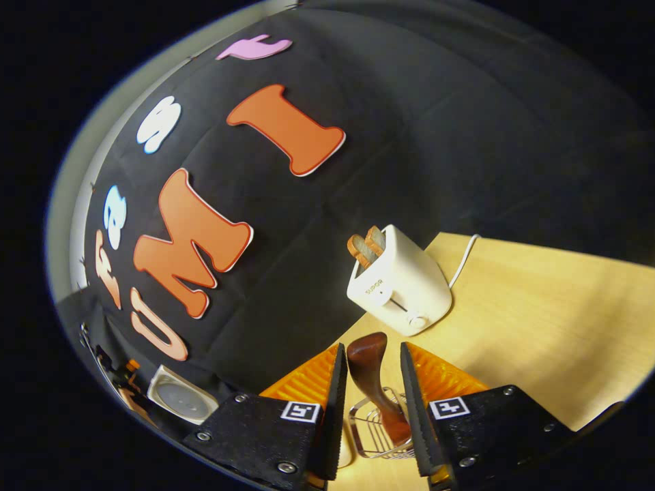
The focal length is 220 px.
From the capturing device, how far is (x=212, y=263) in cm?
52.4

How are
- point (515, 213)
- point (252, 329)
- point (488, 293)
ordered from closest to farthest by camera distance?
point (488, 293) < point (515, 213) < point (252, 329)

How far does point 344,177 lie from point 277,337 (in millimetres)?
547

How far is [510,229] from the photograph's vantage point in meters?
0.47

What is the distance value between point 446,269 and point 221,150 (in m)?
0.64

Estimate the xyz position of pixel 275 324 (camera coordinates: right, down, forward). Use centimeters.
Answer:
(-15.9, 25.9, 59.0)

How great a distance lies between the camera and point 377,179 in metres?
0.52

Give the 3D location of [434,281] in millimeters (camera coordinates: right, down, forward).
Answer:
(180, 70, 335)

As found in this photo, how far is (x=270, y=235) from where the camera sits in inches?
20.71

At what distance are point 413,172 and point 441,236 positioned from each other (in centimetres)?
22.8

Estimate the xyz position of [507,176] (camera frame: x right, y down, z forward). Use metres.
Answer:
(0.455, -0.212, 0.396)

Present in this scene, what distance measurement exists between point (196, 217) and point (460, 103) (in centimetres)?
73.9

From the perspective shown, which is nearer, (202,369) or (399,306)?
(399,306)

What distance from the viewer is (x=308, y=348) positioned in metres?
0.62

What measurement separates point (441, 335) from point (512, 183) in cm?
47.7

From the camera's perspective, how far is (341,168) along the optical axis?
50.1 cm

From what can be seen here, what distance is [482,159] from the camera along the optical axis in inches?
16.23

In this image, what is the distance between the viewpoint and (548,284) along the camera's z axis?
18.0 cm

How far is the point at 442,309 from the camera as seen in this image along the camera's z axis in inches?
12.76

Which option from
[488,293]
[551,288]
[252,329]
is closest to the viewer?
[551,288]

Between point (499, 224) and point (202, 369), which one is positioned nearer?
point (499, 224)

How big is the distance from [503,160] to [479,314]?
0.44m

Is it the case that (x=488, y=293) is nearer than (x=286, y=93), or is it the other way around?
(x=488, y=293)
